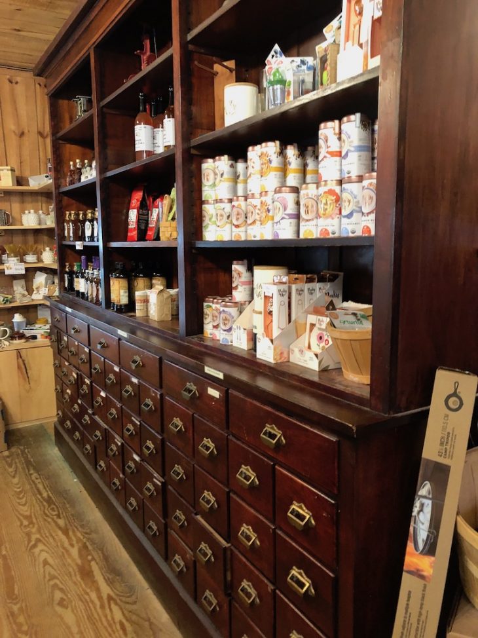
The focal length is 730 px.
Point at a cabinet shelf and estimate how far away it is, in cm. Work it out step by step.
Location: (296, 115)
Edge pixels: (193, 149), (378, 88)
Size in the image = sqrt((378 - 193)^2 + (149 - 88)^2) = 195 px
Real size: about 47.4 cm
Depth = focal length * real size / size in the image = 730 * 47.4 / 195 = 177.4 cm
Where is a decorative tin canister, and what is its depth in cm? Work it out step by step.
Location: (286, 212)
Edge pixels: (285, 238), (287, 186)
Size in the image = sqrt((287 - 285)^2 + (238 - 186)^2) = 52 px
Real size: about 12.9 cm
Depth = focal length * real size / size in the image = 730 * 12.9 / 52 = 181.1 cm
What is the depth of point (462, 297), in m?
1.570
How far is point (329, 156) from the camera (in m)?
1.670
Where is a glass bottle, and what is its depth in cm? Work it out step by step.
Location: (143, 131)
Edge pixels: (143, 93), (143, 158)
Size in the image = 158 - 93 = 65 px
Real size: about 22.8 cm
Depth = focal length * real size / size in the image = 730 * 22.8 / 65 = 256.1 cm
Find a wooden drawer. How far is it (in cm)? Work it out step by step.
Location: (285, 440)
Edge pixels: (229, 405), (336, 473)
Size in the image = sqrt((336 - 229)^2 + (473 - 405)^2) = 127 px
Real size: about 28.1 cm
Depth = focal length * real size / size in the image = 730 * 28.1 / 127 = 161.5 cm
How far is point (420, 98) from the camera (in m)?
1.431
